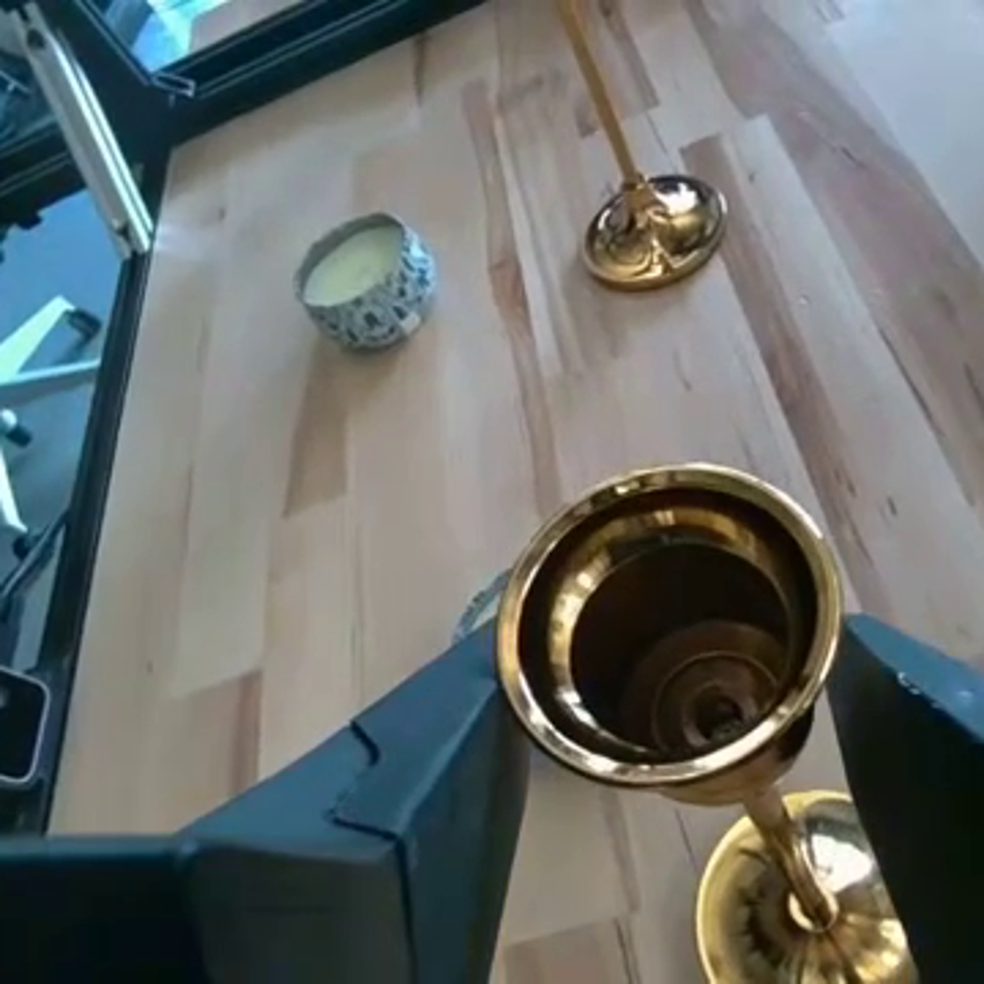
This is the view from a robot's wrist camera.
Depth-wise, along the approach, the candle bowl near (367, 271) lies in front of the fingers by 0.320 meters.
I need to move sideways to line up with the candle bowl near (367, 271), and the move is 0.124 meters left.
